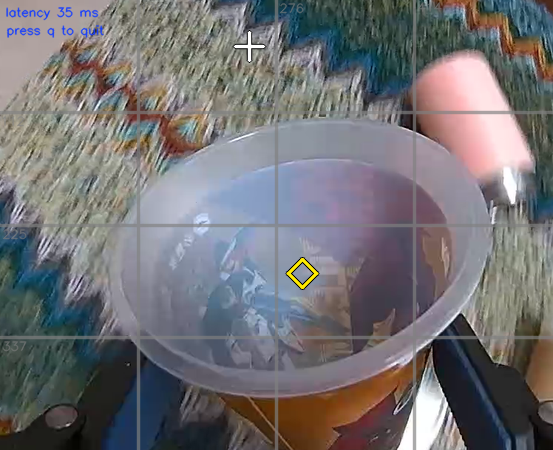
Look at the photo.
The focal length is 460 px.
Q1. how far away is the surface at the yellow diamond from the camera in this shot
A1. 12.6 centimeters

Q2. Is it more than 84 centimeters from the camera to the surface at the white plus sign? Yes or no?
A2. no

